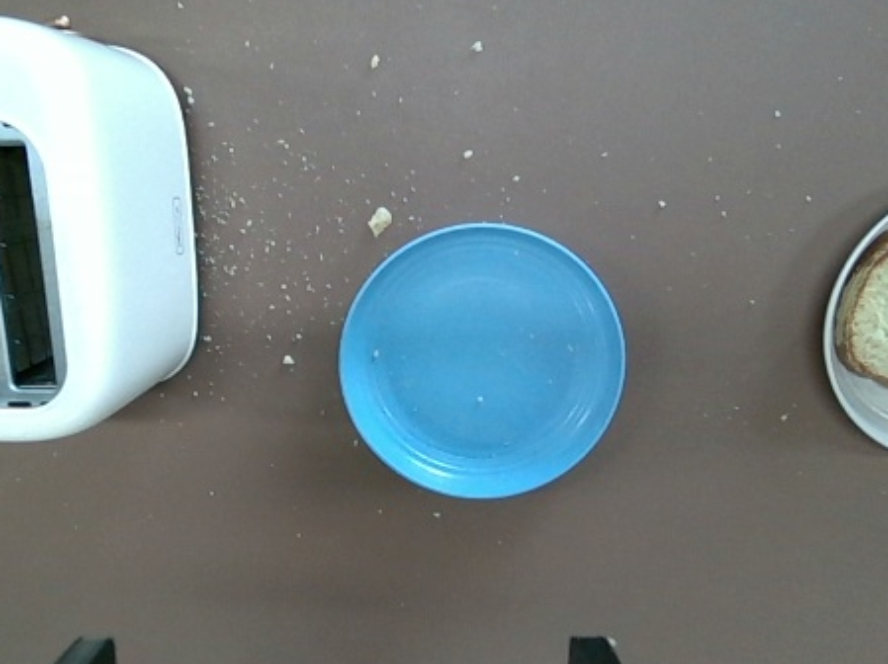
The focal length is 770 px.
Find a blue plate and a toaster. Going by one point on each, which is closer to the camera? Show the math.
Blue plate: pixel (481, 346), depth ≈ 54.9 cm
Toaster: pixel (56, 129), depth ≈ 37.8 cm
Comparison: 37.8 < 54.9
Closer to the camera: toaster
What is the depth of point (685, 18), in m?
0.493
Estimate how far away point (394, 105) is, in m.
0.517
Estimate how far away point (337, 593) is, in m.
0.612
